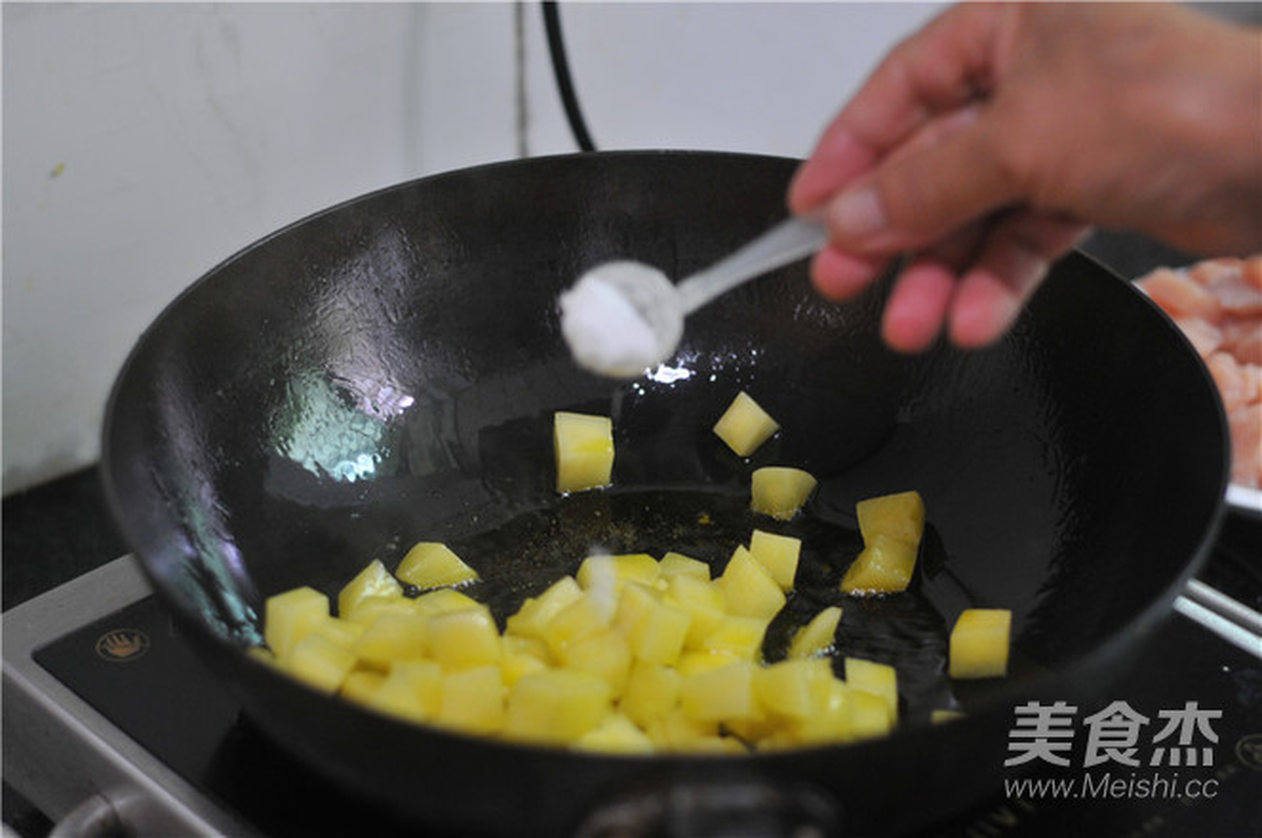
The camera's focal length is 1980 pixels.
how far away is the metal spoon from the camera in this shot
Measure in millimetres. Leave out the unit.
618
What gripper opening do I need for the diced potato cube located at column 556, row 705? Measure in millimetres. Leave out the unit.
21
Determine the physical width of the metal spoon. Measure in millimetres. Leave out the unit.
26
